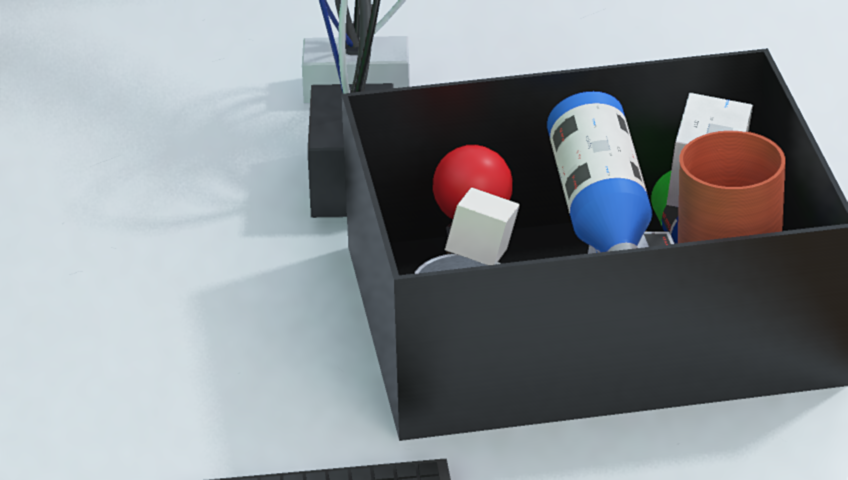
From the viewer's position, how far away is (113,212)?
286.7 centimetres

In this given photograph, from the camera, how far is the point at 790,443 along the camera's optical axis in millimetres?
2550

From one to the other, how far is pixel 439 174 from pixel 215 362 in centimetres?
26.2

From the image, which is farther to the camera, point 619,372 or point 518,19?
point 518,19

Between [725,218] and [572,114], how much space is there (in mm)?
189

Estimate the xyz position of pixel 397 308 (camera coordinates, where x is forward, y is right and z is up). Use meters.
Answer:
(2.486, -0.022, -0.057)

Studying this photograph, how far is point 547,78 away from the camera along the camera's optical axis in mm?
2736

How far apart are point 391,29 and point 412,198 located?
40.3 centimetres

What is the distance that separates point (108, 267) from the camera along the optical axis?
109.88 inches

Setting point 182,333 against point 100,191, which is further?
point 100,191

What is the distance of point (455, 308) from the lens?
249.6cm

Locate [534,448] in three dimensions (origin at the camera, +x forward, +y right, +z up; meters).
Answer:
(2.552, 0.095, -0.179)

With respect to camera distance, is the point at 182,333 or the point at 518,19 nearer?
the point at 182,333

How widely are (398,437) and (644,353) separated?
224mm

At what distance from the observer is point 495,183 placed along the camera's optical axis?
2656 millimetres

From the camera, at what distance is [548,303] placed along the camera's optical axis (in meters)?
2.509

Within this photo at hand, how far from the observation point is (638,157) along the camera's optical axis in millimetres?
2802
